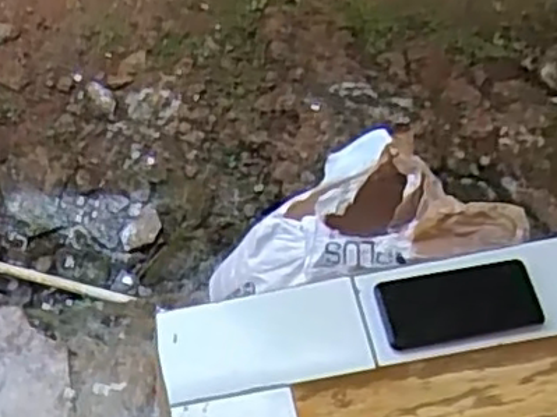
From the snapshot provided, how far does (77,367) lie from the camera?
1.42m

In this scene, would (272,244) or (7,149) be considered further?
(7,149)

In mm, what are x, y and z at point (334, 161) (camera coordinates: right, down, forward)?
(71, -62, 1125)

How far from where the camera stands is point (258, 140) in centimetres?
173.9

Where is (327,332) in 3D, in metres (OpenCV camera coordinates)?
(0.048, 0.125, 0.841)

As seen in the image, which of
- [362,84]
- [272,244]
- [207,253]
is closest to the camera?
[272,244]

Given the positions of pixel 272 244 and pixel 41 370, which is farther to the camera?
pixel 41 370

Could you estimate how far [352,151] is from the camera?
113.0 cm

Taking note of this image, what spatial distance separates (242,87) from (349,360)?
1078 millimetres

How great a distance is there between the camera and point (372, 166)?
3.585ft

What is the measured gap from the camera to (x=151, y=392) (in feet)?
4.63

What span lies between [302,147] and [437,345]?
0.90 meters

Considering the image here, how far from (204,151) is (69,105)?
1.111 feet

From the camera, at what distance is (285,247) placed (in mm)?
1101

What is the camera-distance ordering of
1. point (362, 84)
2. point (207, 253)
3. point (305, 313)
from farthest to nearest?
point (362, 84) → point (207, 253) → point (305, 313)

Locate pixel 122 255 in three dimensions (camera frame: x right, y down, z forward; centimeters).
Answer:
(-31.7, 9.6, 166.3)

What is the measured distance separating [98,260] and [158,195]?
0.598 feet

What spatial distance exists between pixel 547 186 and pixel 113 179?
0.88 metres

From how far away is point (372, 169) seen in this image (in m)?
1.09

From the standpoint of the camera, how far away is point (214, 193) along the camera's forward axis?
67.96 inches

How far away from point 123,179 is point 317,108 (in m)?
0.43

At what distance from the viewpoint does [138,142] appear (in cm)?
177.6

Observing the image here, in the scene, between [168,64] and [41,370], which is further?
[168,64]
